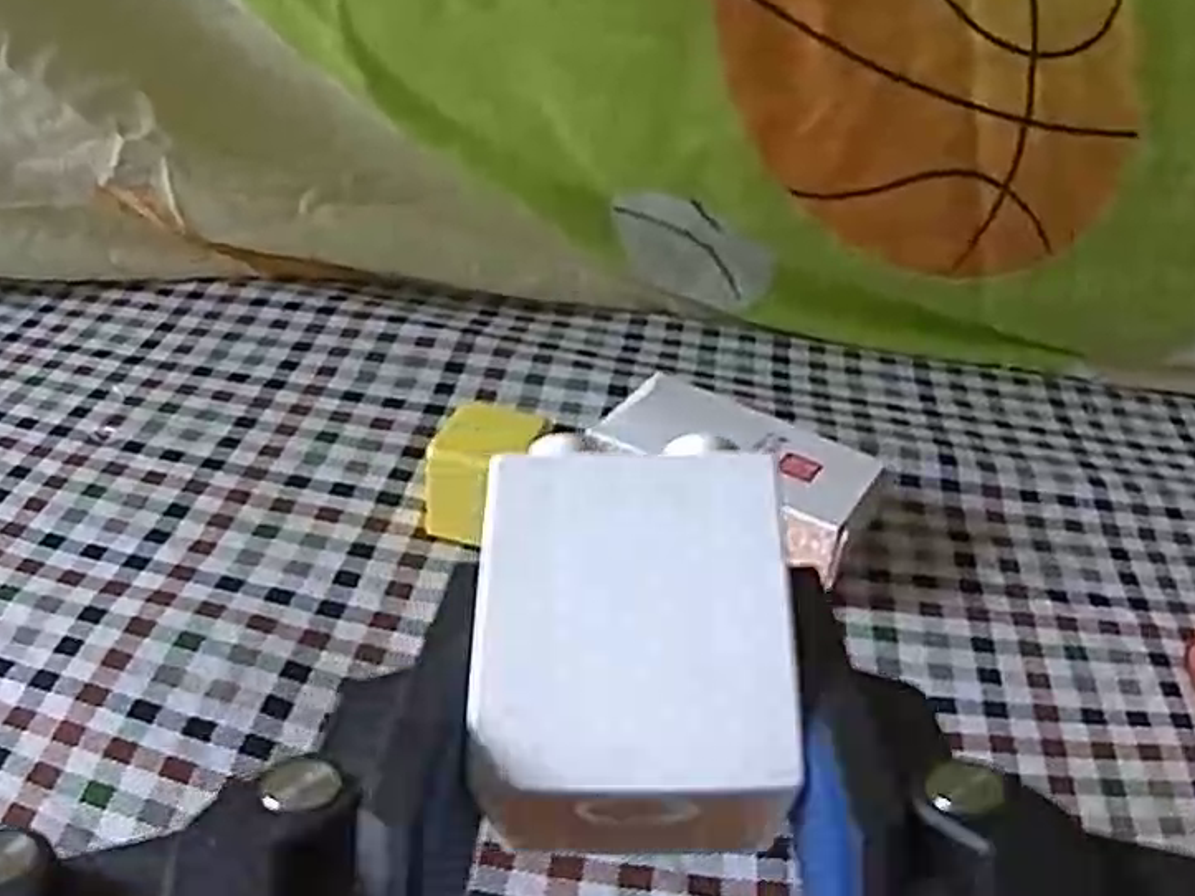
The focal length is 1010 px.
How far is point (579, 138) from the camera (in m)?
0.33
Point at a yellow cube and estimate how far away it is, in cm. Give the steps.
Position in the image: (455, 476)
Endpoints: (430, 534), (506, 407)
Span in pixels = sqrt((506 - 430)^2 + (534 - 407)^2) = 148 px
Actual span ≈ 4.0 cm
Distance from the camera = focal length * actual span / span in pixels = 1010 * 4.0 / 148 = 27.3 cm
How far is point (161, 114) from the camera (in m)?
0.34
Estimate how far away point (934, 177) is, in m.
0.32
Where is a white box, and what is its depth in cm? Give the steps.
Position in the image: (628, 662)
Endpoints: (473, 652), (794, 652)
Span in pixels = 794 - 473 = 321 px
Actual span ≈ 3.1 cm
Distance from the camera = focal length * actual span / span in pixels = 1010 * 3.1 / 321 = 9.8 cm
